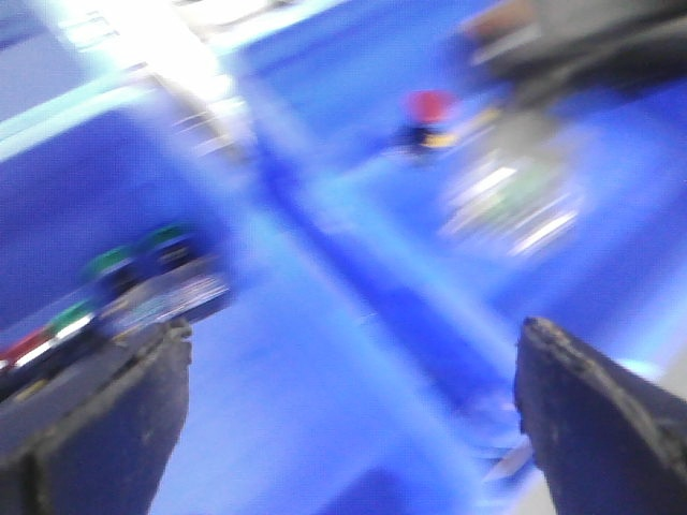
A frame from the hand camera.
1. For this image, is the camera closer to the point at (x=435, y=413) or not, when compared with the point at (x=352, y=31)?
Yes.
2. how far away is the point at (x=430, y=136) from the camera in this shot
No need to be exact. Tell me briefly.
Maybe 53 cm.
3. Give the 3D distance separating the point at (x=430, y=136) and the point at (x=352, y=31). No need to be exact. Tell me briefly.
My estimate is 15 cm.
